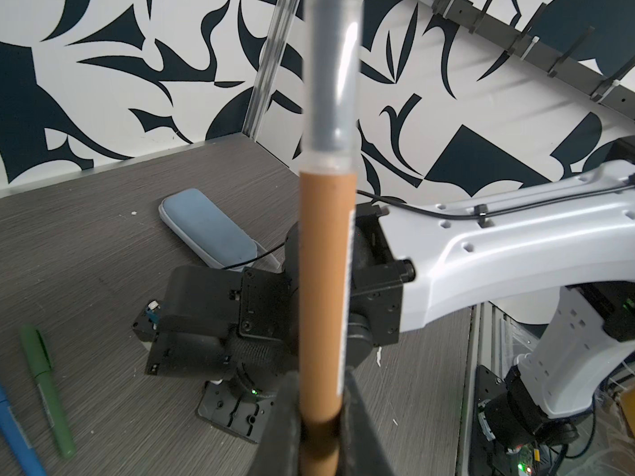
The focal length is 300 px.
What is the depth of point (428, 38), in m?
0.604
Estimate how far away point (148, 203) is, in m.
0.519
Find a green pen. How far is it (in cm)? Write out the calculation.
Location: (38, 357)
Edges: (28, 324), (68, 458)
Size in the image = √((68 − 28)² + (458 − 324)²) = 140 px
Real size ≈ 13.6 cm
Distance from the camera = focal length × real size ÷ size in the image = 300 × 13.6 ÷ 140 = 29.1 cm
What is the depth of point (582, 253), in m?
0.173
